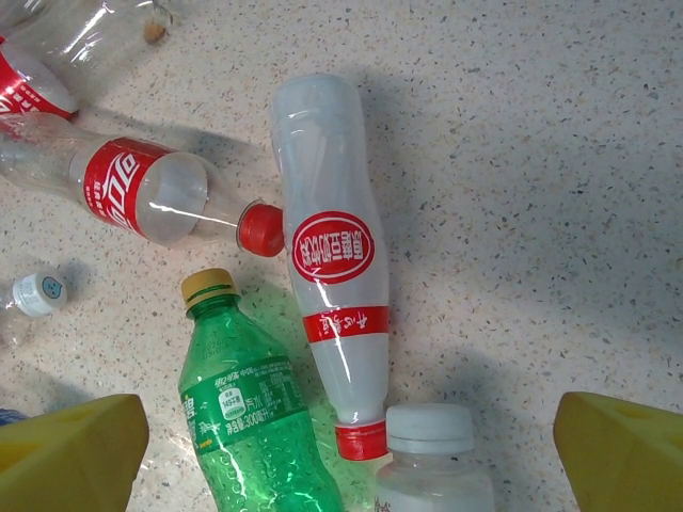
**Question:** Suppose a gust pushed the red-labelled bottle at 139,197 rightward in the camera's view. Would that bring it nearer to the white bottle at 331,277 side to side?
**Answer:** Yes.

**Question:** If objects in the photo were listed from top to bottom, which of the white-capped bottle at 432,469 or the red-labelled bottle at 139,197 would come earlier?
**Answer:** The red-labelled bottle.

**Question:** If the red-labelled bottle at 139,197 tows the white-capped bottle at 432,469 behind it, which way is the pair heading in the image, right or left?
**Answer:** Left.

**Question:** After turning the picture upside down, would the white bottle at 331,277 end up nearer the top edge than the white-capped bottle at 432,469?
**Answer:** No.

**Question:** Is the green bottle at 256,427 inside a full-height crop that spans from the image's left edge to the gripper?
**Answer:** Yes.

